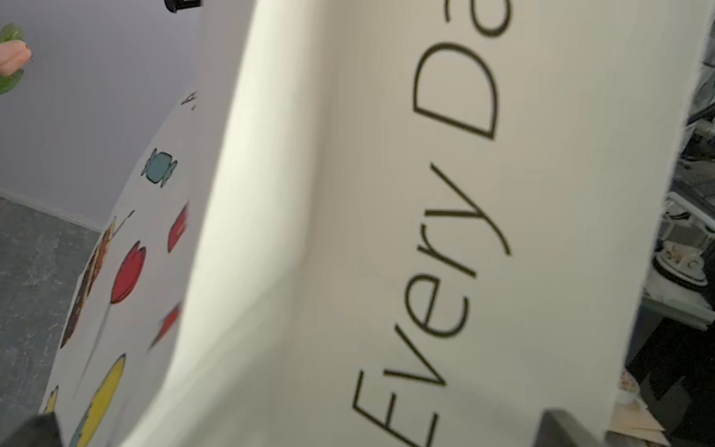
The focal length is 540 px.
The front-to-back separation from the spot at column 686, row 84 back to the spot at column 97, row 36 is 618 millimeters.
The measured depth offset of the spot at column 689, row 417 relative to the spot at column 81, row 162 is 1279 millimeters.
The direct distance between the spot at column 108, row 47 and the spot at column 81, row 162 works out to 176 millimeters.
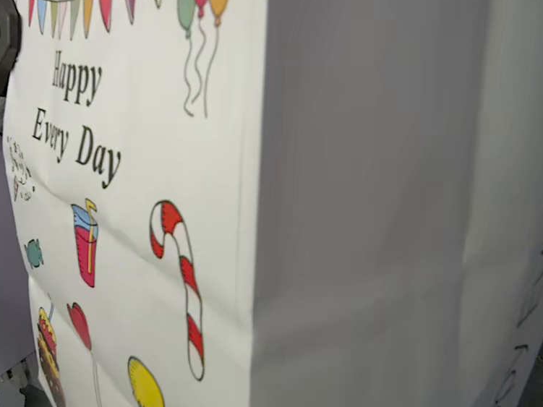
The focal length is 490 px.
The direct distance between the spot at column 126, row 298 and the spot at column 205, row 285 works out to 50 millimeters.
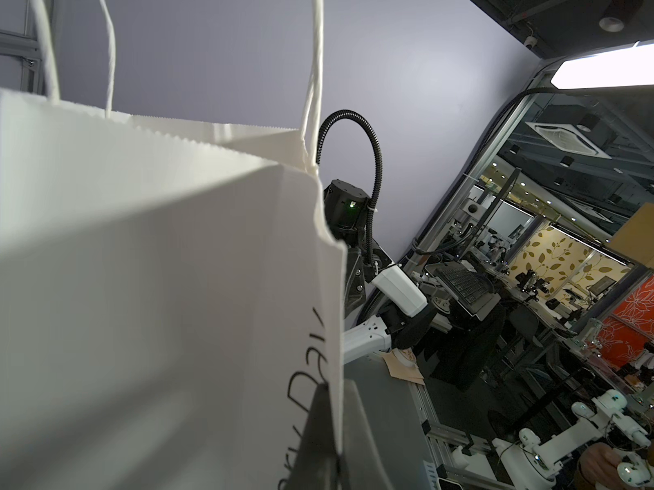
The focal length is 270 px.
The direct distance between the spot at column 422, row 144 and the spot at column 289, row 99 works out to 358 millimeters.
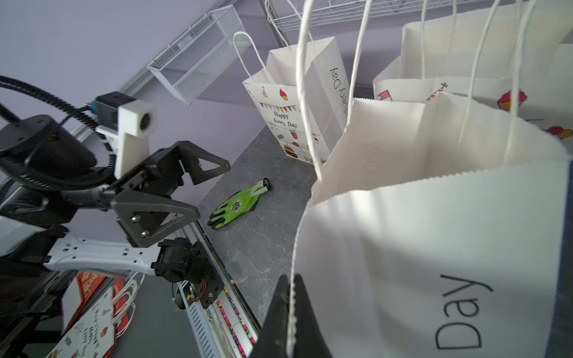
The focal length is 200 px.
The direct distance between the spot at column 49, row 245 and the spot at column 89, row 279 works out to 619 millimeters.
